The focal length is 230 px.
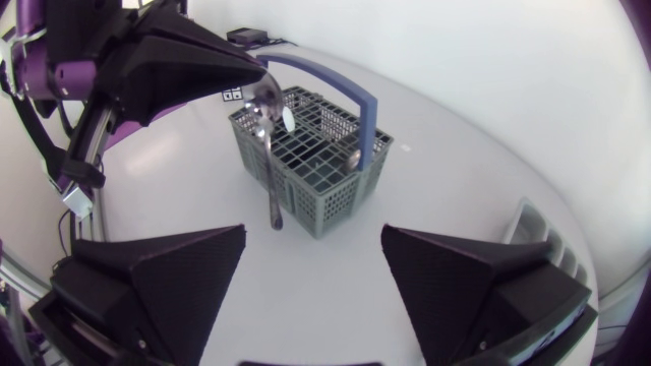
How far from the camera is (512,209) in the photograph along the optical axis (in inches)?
14.21

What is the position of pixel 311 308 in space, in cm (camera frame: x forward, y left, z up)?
(26.9, 0.6, -18.2)

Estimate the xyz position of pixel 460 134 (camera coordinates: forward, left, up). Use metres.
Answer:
(0.520, -0.380, 0.097)

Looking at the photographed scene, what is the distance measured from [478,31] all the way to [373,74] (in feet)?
1.289

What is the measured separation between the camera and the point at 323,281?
11.63 inches

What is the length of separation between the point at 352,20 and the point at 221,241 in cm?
83.6

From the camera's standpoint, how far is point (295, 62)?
260 millimetres

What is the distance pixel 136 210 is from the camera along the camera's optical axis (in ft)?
1.173

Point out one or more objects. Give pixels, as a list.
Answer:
- spoon [271, 167]

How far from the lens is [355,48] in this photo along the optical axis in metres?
0.746

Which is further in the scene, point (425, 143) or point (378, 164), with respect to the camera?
point (425, 143)

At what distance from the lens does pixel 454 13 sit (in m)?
0.426

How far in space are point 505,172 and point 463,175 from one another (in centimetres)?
15.1

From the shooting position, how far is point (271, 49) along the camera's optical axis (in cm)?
91.0

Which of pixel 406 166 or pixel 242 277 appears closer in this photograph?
pixel 242 277

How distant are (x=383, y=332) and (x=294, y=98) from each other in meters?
0.394

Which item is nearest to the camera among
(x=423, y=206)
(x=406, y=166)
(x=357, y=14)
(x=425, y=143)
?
(x=423, y=206)

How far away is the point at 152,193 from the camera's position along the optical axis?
1.274 ft
